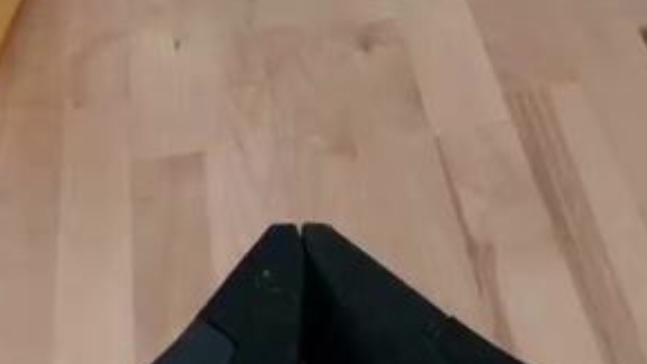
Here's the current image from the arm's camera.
The surface at column 438, row 275 appears at a camera distance of 39.6cm.
From the camera's viewpoint, the farther of the surface at column 163, row 25 and the surface at column 103, row 206 is the surface at column 163, row 25.
The surface at column 248, row 175 sits 43.4cm from the camera.
